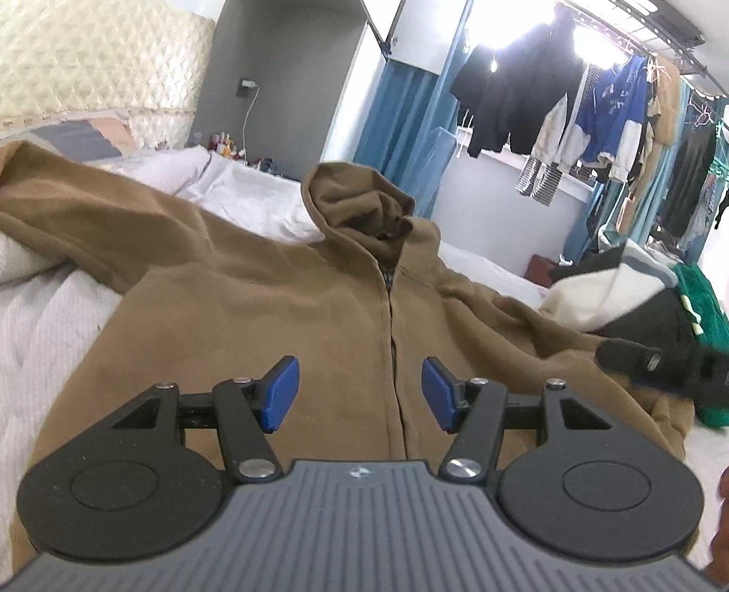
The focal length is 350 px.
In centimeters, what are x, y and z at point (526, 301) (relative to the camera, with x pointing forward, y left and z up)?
(73.7, -36.7, -1.5)

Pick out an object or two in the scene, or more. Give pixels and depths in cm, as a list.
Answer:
- hoodie [268,307]: 42.2 cm
- bed [250,195]: 78.6 cm
- hood [357,200]: 63.6 cm

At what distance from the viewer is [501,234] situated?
91.06 inches

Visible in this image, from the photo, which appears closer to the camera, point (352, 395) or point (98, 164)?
point (352, 395)

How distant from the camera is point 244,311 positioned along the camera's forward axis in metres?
0.395

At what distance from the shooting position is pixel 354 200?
63.3cm

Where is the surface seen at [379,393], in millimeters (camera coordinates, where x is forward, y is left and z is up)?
(347, -15, -99)

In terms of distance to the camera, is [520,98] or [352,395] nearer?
[352,395]

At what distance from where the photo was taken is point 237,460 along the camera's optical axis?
63 millimetres

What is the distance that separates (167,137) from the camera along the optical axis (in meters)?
0.955

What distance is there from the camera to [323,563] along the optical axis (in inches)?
1.59

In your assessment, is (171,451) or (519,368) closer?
(171,451)

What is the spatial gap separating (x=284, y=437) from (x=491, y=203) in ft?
7.565

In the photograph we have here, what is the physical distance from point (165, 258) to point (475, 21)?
2.257m

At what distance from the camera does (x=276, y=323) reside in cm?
40.2

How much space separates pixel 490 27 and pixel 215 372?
2341mm

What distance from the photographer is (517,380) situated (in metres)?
0.388

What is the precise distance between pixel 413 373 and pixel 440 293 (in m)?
0.248
